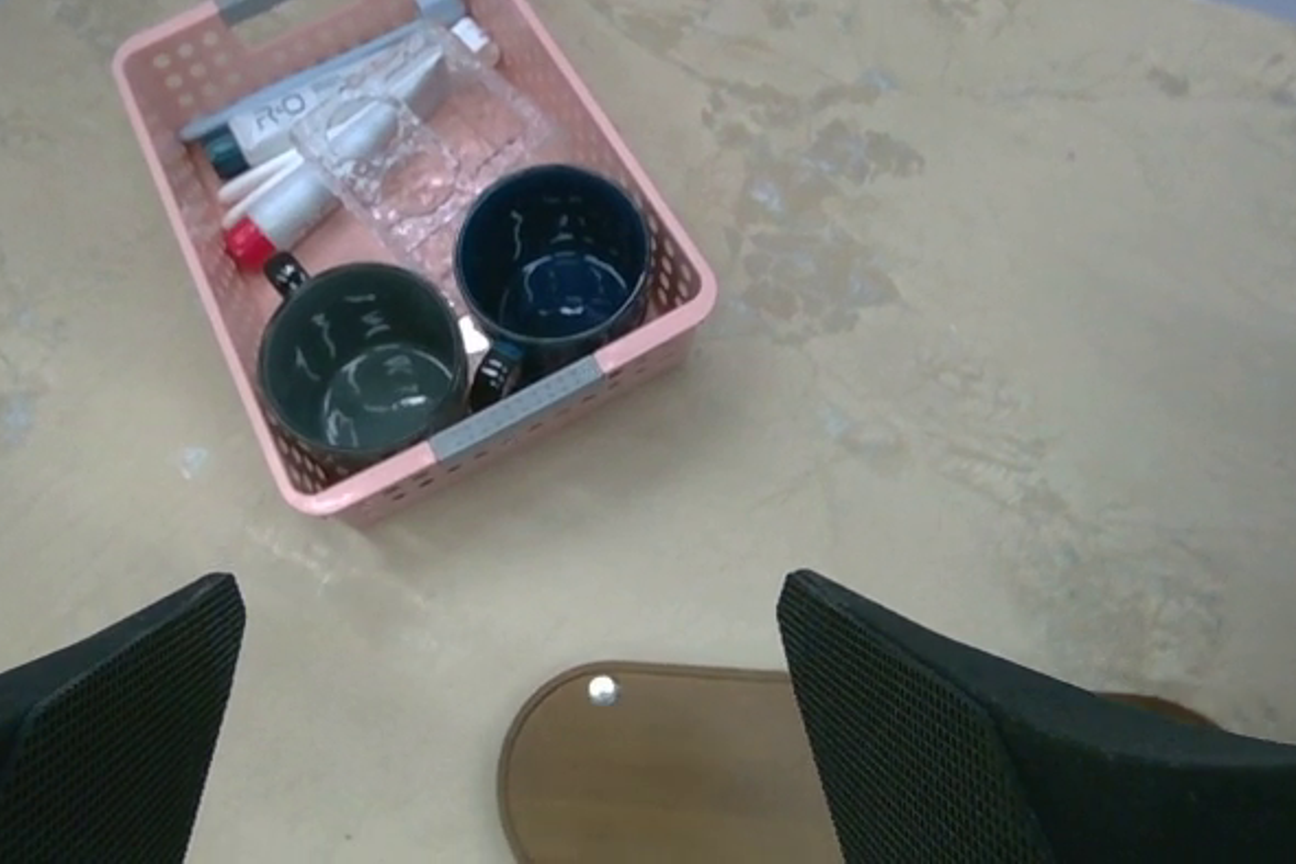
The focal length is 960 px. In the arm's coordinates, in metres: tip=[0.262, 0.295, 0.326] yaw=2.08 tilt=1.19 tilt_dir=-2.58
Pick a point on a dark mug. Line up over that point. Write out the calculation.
Dark mug: at (551, 262)
Where the gripper would land: (599, 729)
Error right in the image ≈ -0.014 m
Error up in the image ≈ 0.229 m
Image right, in the arm's axes = (cos(yaw), sin(yaw)) = (cos(2.08), sin(2.08)) = (-0.487, 0.873)
Image up, in the arm's axes = (-sin(yaw), cos(yaw)) = (-0.873, -0.487)
Move = error right × image right + error up × image up = -0.014 × (-0.487, 0.873) + 0.229 × (-0.873, -0.487) = (-0.193, -0.124) m
Goal = tip + move = (0.262, 0.295) + (-0.193, -0.124) = (0.069, 0.171) m
Distance to move = √((-0.193)² + (-0.124)²) = 0.229 m
Lined up before moving (within 0.02 m)? 0.229 ≥ 0.02, so no
